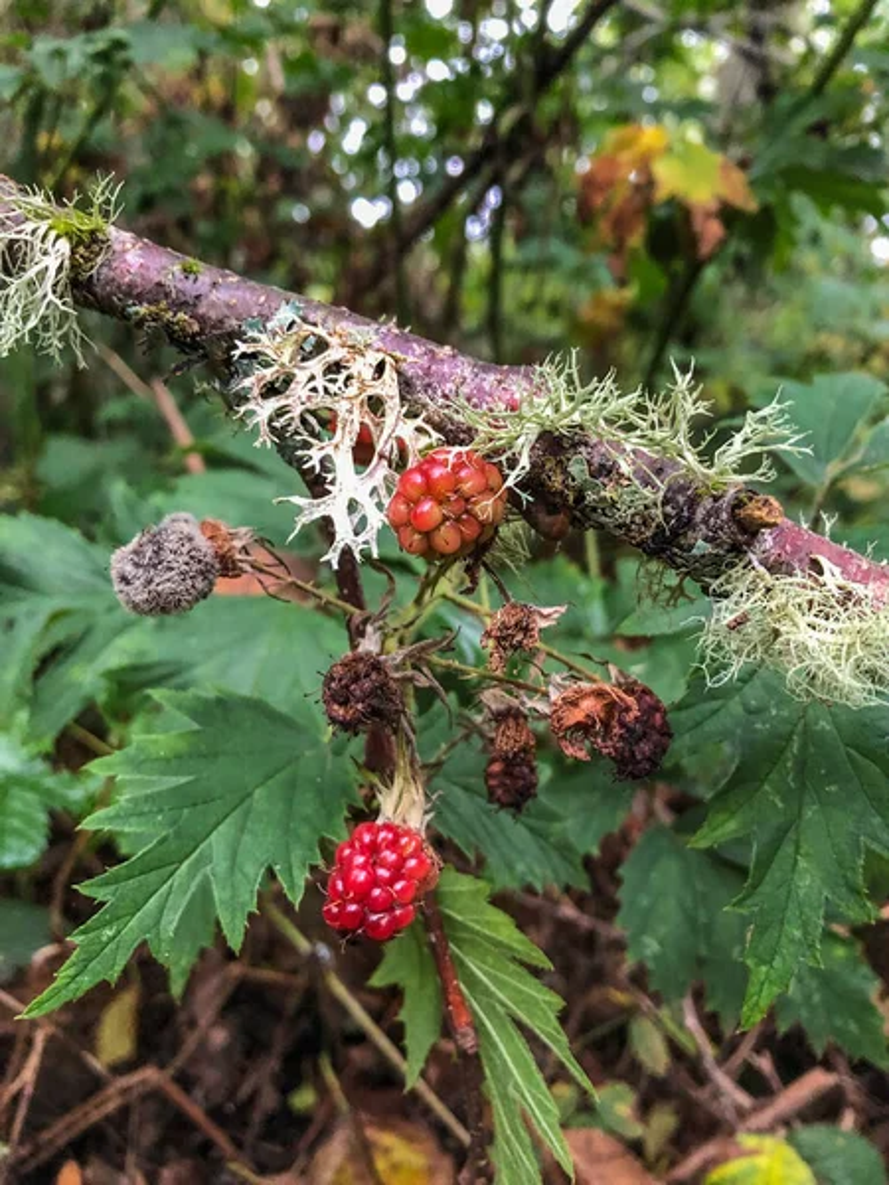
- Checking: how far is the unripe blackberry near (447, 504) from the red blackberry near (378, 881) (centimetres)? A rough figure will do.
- Around 5 centimetres.
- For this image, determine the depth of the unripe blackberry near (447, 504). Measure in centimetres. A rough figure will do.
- Around 16 centimetres.
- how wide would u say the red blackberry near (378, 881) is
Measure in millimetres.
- Around 17 millimetres.
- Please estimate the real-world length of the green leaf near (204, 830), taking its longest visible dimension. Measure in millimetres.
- Around 62 millimetres.
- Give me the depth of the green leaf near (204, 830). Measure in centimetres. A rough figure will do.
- Around 20 centimetres.
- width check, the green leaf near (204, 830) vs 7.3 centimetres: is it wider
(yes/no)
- No.
